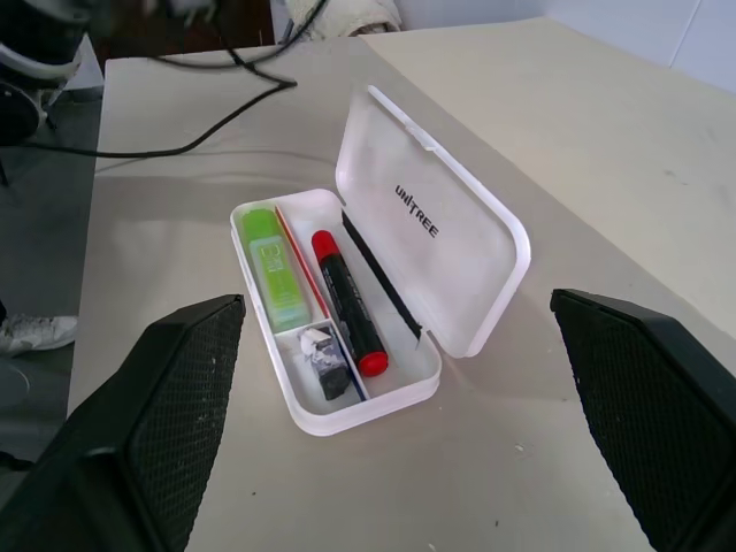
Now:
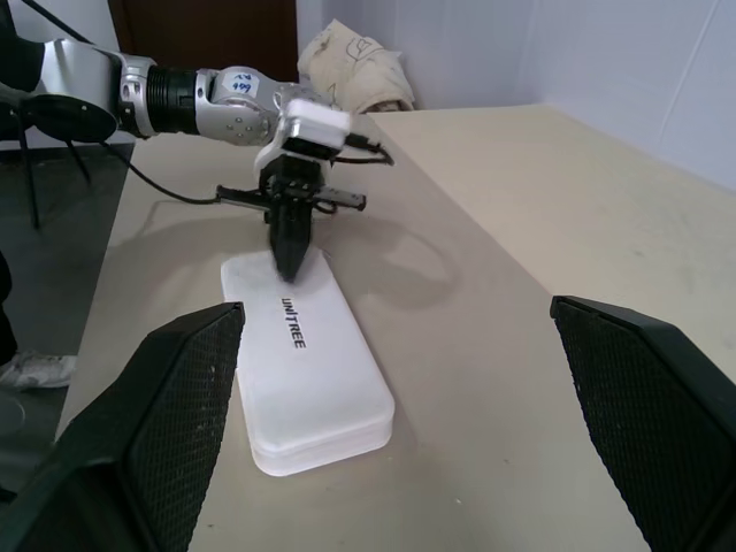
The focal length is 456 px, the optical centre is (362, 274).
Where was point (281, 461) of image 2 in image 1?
[322, 421]
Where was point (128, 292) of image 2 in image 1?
[123, 247]
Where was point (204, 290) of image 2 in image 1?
[207, 239]
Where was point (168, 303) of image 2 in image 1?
[169, 255]
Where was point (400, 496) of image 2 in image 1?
[454, 447]
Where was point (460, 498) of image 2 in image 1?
[518, 445]
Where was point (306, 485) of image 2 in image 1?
[351, 444]
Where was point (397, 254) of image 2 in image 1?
hidden
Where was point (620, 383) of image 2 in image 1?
on the gripper
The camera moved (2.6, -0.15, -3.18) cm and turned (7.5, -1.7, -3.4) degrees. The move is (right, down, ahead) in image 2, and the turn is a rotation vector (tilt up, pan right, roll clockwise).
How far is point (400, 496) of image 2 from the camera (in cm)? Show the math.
Match in image 1: (454, 447)
Lens distortion: small
Without the rotation = (454, 447) rotated by (-7.5, 1.7, 3.4) degrees = (461, 527)
Disparity in x = 461 - 400 = 61 px
Pixels from centre = 461 - 362 = 99 px
Depth = (focal length * move right - pixels from centre * move ahead) / disparity = (456 * 2.6 - 99 * (-3.18)) / 61 = (1185.6 - (-314.82)) / 61 = 1500.42 / 61 = 24.6 cm
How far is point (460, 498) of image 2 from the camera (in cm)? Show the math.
Match in image 1: (518, 445)
Lens distortion: small
Without the rotation = (518, 445) rotated by (-7.5, 1.7, 3.4) degrees = (531, 530)
Disparity in x = 531 - 460 = 71 px
Pixels from centre = 531 - 362 = 169 px
Depth = (focal length * move right - pixels from centre * move ahead) / disparity = (456 * 2.6 - 169 * (-3.18)) / 71 = (1185.6 - (-537.42)) / 71 = 1723.02 / 71 = 24.3 cm
